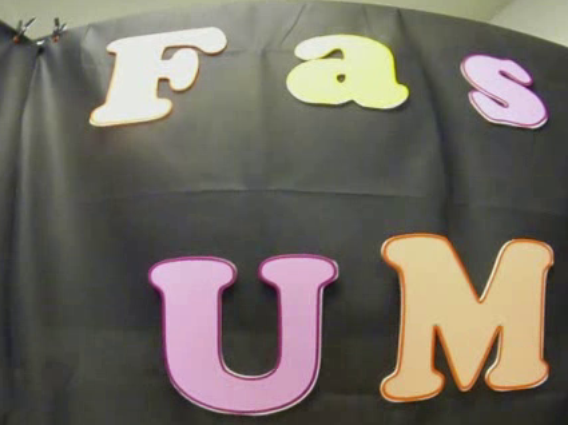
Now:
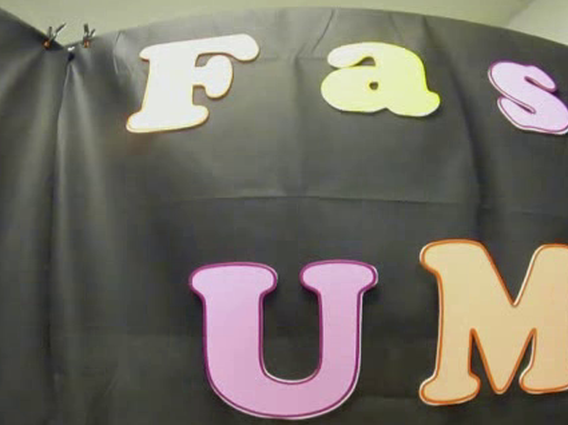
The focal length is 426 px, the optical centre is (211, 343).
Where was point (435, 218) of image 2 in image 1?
[400, 212]
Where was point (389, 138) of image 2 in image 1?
[355, 131]
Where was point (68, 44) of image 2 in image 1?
[38, 38]
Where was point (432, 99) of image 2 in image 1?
[400, 92]
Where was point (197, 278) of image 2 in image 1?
[156, 272]
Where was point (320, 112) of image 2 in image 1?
[285, 105]
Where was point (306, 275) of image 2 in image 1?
[266, 270]
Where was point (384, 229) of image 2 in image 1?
[347, 223]
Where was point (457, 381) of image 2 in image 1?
[420, 378]
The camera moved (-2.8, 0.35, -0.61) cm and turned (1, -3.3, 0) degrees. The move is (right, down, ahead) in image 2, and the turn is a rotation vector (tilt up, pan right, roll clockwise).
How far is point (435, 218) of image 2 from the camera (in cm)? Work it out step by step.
Match in image 1: (400, 212)
Lens distortion: too large to triangulate
Estimated depth ≈ 61.6 cm
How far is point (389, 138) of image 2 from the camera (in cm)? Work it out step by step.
Match in image 1: (355, 131)
Lens distortion: too large to triangulate
Estimated depth ≈ 62.2 cm
